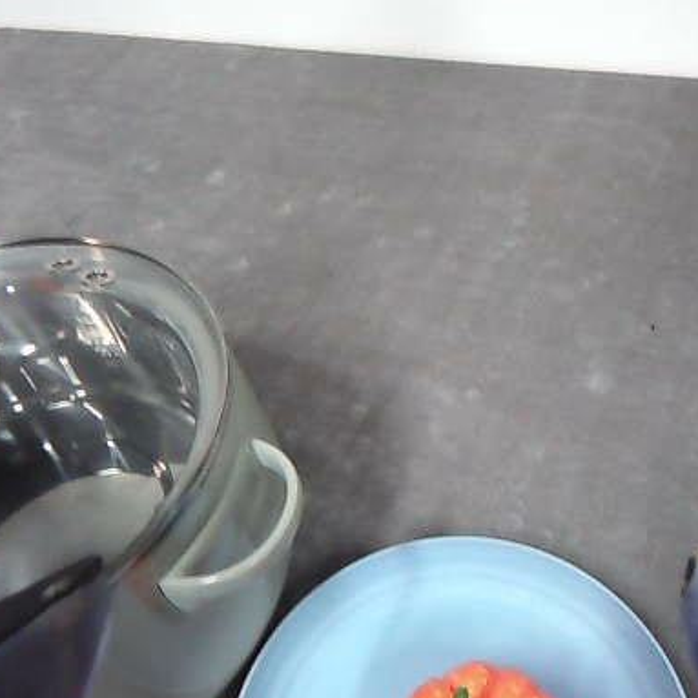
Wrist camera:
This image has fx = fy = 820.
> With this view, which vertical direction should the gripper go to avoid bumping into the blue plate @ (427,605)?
Up
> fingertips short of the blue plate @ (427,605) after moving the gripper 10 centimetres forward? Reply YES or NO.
YES
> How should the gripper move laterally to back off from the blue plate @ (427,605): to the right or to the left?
Left
